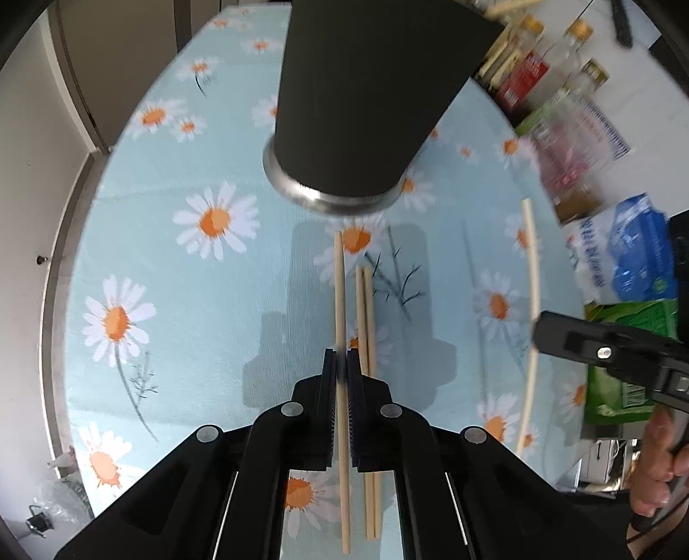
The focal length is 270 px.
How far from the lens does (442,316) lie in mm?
187

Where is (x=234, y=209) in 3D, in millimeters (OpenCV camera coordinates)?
(-77, -50, 175)

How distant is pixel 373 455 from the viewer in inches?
2.52

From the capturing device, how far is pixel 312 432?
0.236 ft

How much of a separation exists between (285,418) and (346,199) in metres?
0.153

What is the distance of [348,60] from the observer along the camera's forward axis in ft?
0.292

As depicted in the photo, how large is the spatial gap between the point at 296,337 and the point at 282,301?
0.023m

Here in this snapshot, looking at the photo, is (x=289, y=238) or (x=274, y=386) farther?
(x=289, y=238)

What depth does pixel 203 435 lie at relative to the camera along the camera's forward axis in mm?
61

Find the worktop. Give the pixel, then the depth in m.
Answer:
(166,241), 0.155 m

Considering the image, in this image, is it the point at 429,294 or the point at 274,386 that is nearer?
the point at 274,386

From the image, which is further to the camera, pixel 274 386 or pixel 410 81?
pixel 274 386

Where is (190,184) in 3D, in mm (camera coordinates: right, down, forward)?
(-116, -73, 173)

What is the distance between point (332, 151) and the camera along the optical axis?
14.6 centimetres

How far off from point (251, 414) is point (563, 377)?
0.288 meters

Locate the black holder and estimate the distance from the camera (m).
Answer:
(364, 92), 0.104 m

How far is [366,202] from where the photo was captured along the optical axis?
0.194 m

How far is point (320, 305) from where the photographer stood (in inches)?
6.63

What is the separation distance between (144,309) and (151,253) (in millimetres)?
39
